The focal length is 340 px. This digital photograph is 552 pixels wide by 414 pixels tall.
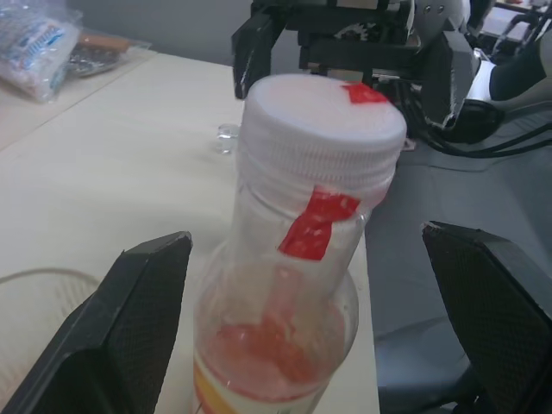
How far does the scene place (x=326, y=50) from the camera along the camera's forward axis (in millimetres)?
170

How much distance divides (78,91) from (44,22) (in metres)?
0.088

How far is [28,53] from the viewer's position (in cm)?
41.5

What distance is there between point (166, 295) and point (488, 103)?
35.7cm

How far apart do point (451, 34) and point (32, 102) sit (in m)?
0.484

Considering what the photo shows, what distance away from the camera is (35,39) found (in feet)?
1.374

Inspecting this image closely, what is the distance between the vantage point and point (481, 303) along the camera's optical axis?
2.87 inches

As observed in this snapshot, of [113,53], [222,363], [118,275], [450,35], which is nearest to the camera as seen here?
[118,275]

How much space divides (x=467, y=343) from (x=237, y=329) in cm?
6.4

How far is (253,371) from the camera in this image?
0.352ft

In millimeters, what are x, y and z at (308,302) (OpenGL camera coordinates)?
(9, -27, -96)

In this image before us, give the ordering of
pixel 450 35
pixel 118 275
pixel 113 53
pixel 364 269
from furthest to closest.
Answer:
1. pixel 113 53
2. pixel 364 269
3. pixel 450 35
4. pixel 118 275

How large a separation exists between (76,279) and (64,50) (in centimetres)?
41.7

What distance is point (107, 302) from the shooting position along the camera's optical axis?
61mm

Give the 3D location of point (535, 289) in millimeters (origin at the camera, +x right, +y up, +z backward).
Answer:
(48, -15, -62)

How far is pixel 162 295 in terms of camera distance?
7.6 cm

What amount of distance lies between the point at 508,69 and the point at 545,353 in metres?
0.336

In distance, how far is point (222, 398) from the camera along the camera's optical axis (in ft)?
0.390

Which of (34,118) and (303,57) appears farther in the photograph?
(34,118)

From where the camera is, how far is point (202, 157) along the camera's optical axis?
1.310 feet

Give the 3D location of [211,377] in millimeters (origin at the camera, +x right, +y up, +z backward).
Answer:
(-22, -59, -117)

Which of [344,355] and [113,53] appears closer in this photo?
[344,355]

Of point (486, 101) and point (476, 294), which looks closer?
point (476, 294)
